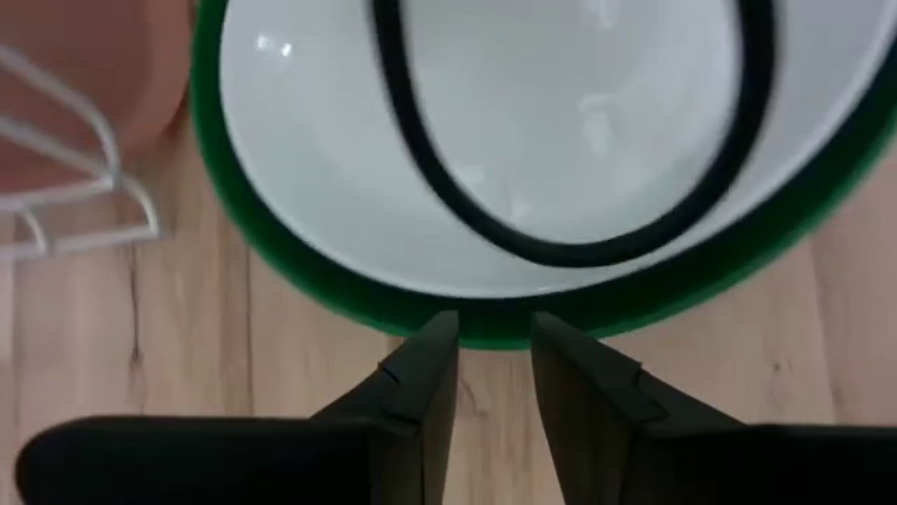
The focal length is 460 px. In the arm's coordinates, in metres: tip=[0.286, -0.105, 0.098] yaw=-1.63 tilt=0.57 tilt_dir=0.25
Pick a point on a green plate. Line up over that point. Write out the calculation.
Green plate: pixel (627, 302)
Going straight down, the gripper lands at: (512, 339)
Gap right in the picture ≈ 0.041 m
Gap up in the picture ≈ 0.012 m
Picture right, in the arm's axes = (cos(yaw), sin(yaw)) = (cos(-1.63), sin(-1.63)) = (-0.059, -0.998)
Picture up, in the arm's axes = (-sin(yaw), cos(yaw)) = (0.998, -0.059)
Move = gap right × picture right + gap up × picture up = 0.041 × (-0.059, -0.998) + 0.012 × (0.998, -0.059) = (0.010, -0.042) m
Goal = tip + move = (0.286, -0.105) + (0.010, -0.042) = (0.296, -0.147) m
Distance to move = √(0.010² + (-0.042)²) = 0.043 m
Lined up to begin with (within 0.02 m)? 0.043 ≥ 0.02, so no
